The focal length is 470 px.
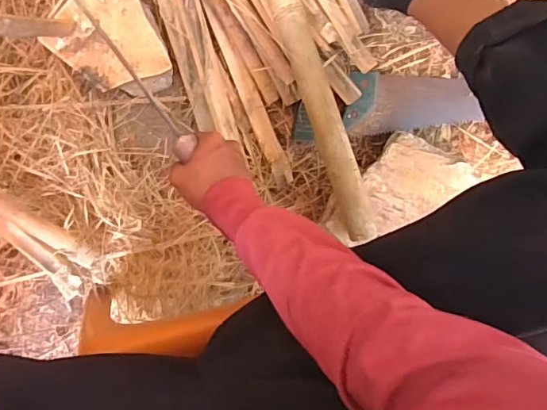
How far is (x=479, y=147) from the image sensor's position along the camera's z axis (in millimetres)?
713

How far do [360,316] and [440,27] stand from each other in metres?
0.355

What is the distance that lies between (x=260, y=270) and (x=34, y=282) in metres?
0.424

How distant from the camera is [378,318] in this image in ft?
1.163

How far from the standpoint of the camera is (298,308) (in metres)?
0.395

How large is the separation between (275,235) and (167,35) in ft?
1.194

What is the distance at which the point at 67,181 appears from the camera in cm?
63.3

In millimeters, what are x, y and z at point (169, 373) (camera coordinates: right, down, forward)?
(-94, 148, 434)

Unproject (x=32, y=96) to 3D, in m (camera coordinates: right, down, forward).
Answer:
(-0.335, -0.152, 0.622)

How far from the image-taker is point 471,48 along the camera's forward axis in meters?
0.475

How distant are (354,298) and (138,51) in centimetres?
44.4

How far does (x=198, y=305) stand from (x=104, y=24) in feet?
1.356

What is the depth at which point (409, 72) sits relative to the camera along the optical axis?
688 mm

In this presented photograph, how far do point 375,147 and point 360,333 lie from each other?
41.0 centimetres

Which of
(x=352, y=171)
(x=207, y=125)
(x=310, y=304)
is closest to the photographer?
(x=310, y=304)

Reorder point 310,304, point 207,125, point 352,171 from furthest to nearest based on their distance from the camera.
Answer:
point 207,125
point 352,171
point 310,304

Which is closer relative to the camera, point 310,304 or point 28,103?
point 310,304

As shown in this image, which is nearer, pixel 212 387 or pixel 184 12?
pixel 212 387

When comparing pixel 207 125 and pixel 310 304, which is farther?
pixel 207 125

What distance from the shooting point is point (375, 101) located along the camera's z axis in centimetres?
67.3

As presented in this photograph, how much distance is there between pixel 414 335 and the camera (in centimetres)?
34.1

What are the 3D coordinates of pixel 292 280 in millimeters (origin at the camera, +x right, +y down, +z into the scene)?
(14, 60, 399)

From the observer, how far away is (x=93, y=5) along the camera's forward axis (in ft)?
1.964
